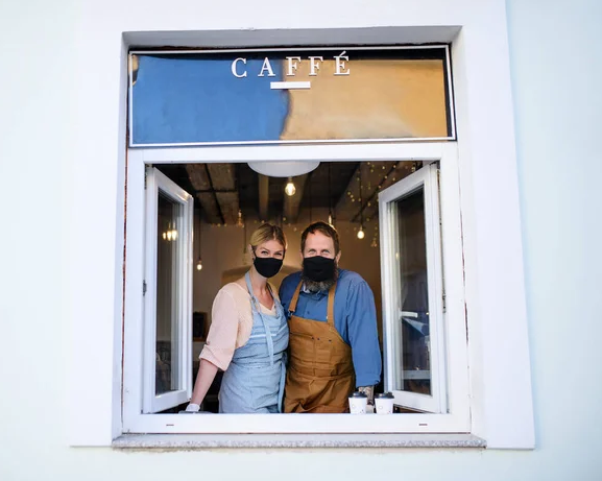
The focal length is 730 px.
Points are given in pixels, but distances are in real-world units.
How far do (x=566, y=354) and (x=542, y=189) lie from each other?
0.75m

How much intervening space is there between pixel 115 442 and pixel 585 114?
8.57 ft

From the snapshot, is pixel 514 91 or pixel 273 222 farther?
pixel 273 222

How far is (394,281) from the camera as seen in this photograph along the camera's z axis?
4349mm

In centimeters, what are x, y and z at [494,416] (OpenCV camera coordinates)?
(84, 77, 321)

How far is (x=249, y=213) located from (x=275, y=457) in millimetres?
8427

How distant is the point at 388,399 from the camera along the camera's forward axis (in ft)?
12.0

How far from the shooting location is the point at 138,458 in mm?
3238

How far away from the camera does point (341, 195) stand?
35.1ft

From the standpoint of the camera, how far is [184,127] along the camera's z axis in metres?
3.54

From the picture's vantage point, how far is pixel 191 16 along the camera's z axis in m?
3.44

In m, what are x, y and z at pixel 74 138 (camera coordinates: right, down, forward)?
(-1.05, -0.47, 3.40)

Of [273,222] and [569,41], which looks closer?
[569,41]

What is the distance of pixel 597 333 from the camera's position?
3.29 meters

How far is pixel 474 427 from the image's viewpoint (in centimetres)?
336

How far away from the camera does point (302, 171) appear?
13.9 ft

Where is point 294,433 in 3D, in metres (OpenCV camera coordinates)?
(-0.03, 0.90, 3.43)

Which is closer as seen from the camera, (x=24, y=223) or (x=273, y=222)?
(x=24, y=223)

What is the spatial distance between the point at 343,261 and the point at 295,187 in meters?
2.86

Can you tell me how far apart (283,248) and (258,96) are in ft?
4.26

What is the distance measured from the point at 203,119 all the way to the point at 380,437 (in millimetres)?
1709
